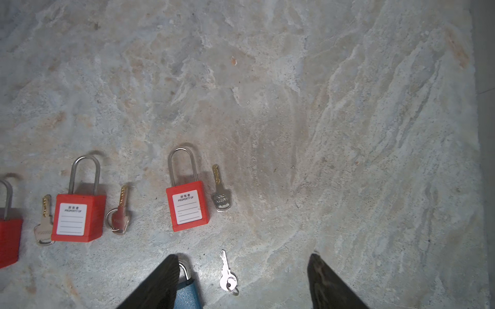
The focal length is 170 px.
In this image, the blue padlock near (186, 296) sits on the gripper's left.
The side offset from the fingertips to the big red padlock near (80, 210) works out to 16.6 cm to the left.
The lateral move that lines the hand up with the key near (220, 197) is 1.9 cm to the left.
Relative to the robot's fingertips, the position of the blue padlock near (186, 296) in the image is lower.
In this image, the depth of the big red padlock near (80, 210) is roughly 18.4 cm.
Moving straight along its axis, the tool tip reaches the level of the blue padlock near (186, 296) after 4.9 cm.
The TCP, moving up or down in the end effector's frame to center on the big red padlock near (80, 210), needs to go 3.4 cm down.
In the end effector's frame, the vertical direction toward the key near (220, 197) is down.
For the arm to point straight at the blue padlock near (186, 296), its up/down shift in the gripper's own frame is 11.6 cm down.
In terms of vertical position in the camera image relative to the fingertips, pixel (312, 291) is further down.
